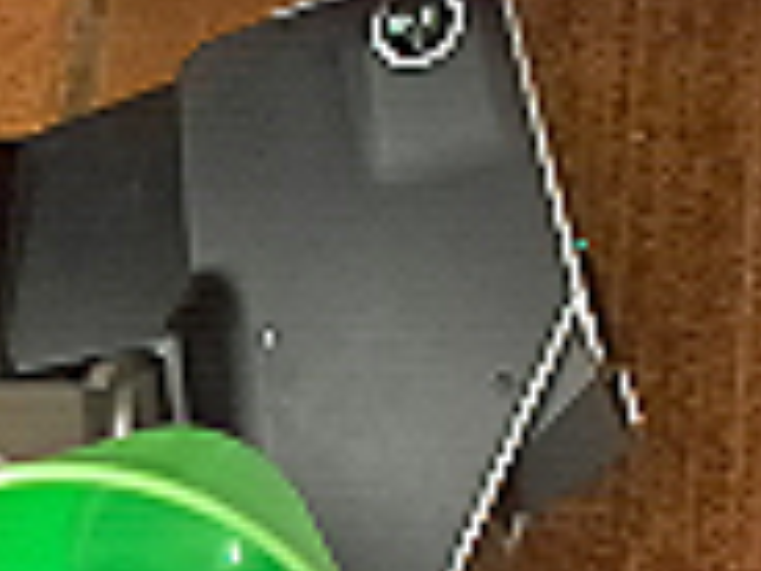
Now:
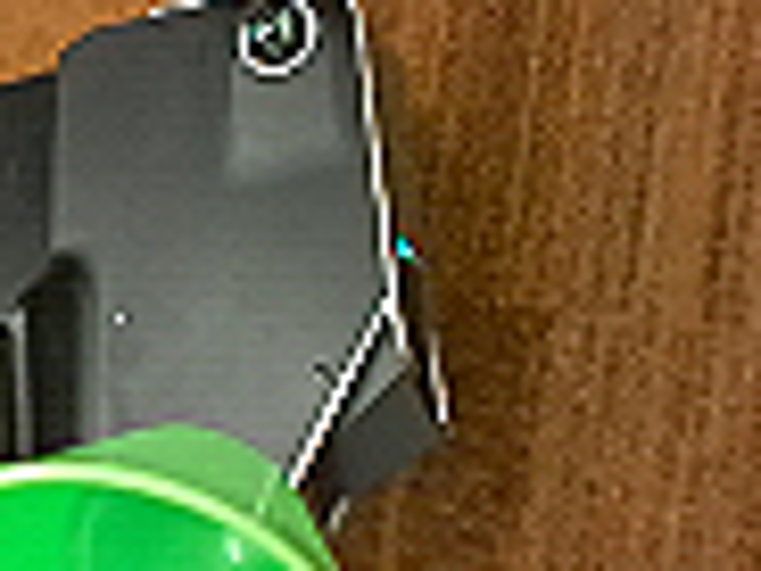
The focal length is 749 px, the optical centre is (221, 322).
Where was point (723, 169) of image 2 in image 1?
out of view
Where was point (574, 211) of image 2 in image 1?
out of view
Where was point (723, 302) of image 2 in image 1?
out of view
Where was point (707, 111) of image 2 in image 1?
out of view
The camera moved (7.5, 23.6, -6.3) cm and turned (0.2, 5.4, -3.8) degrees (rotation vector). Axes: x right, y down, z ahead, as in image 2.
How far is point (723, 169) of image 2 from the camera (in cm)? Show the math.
Same point in image 1: out of view, so can't triangulate
Depth ≈ 64.1 cm
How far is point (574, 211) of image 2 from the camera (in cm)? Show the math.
Same point in image 1: out of view, so can't triangulate
Depth ≈ 67.1 cm
